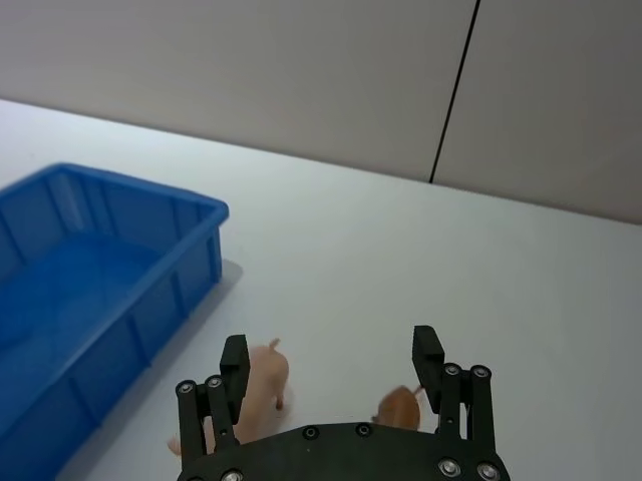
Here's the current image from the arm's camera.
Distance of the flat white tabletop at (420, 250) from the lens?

41 cm.

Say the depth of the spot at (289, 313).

33 cm.

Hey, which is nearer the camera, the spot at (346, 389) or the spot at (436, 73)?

The spot at (346, 389).

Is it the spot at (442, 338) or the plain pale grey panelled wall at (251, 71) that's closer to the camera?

The spot at (442, 338).

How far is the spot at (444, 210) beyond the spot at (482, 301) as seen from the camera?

11 cm.

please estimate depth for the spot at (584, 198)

49 cm.

